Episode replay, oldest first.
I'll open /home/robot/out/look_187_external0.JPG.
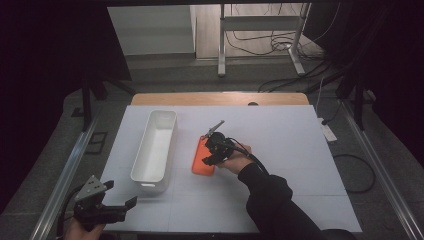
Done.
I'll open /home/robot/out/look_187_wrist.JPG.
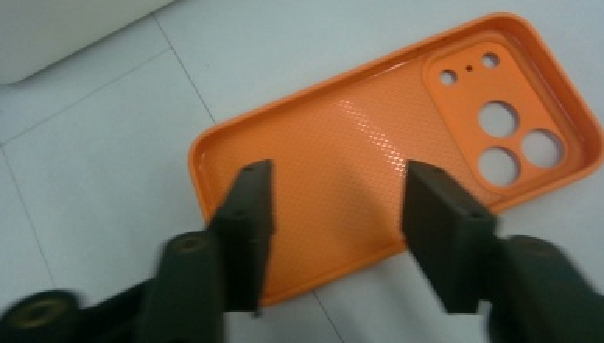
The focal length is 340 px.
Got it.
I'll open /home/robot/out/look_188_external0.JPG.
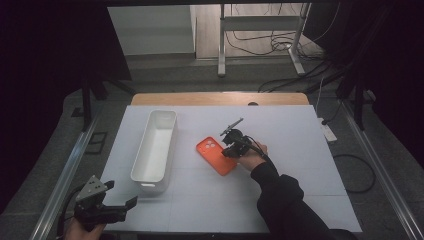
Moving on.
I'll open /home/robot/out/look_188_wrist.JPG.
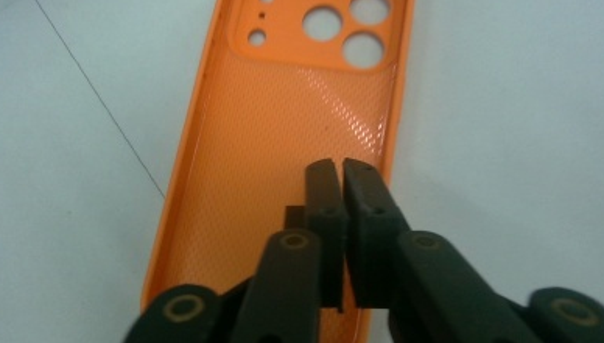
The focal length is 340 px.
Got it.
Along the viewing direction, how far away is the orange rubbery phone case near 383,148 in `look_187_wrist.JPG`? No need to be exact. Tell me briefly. Looks like 6 in.
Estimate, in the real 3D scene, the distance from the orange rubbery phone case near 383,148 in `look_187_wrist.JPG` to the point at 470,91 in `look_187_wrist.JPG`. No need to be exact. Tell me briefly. About 2 in, straight-line.
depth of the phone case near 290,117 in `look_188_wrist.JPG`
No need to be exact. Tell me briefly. About 5 in.
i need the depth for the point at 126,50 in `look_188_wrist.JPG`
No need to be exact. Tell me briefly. 6 in or so.
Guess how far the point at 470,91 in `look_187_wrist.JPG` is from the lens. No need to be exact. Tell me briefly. Around 6 in.
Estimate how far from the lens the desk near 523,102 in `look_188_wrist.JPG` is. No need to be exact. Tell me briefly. About 5 in.
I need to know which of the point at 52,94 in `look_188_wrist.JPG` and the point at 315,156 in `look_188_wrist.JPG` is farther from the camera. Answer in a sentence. That would be the point at 52,94 in `look_188_wrist.JPG`.
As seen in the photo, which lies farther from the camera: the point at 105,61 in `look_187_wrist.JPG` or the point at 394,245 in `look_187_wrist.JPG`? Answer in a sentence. It's the point at 105,61 in `look_187_wrist.JPG`.
